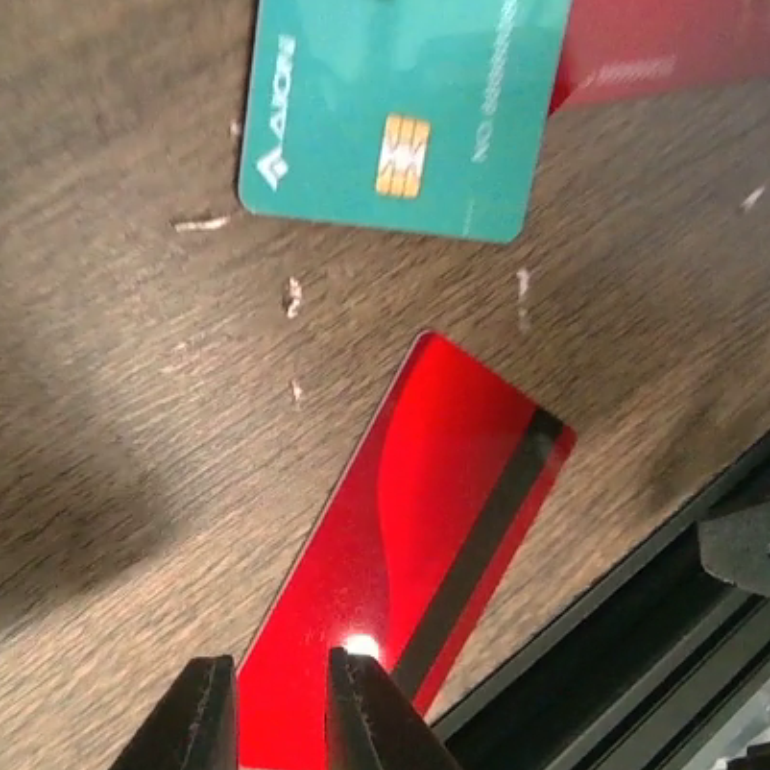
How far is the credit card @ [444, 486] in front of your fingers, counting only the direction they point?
52 mm

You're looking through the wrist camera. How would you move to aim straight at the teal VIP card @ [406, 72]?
18 mm to the right / 72 mm up

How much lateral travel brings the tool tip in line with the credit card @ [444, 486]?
31 mm to the right

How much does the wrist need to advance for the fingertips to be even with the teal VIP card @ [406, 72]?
48 mm

